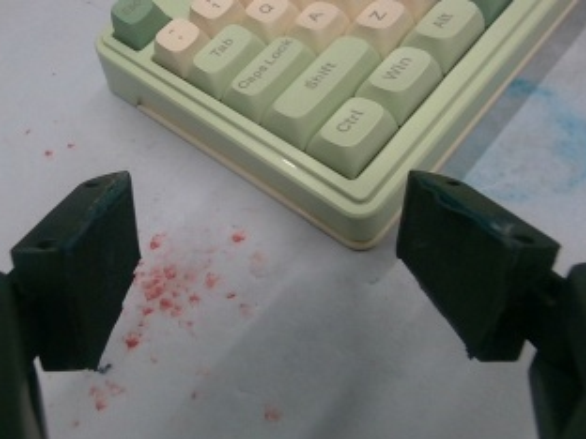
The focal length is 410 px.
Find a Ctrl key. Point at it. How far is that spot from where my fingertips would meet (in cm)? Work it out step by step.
Where the fingertips would meet: pixel (266, 208), depth ≈ 10.8 cm
Ctrl key: pixel (359, 128), depth ≈ 11.7 cm
Forward = object depth − fingertip depth = 11.7 − 10.8 = 0.9 cm
Right of the fingertips ≈ 2.7 cm
Down from the fingertips ≈ -2.3 cm
Distance = √(forward² + right² + down²) = √(0.9² + 2.7² + (-2.3)²) = 3.7 cm
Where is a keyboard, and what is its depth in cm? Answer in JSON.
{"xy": [329, 94], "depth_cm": 12.4}
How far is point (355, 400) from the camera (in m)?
0.11
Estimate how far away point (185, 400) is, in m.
0.12
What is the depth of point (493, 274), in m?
0.08
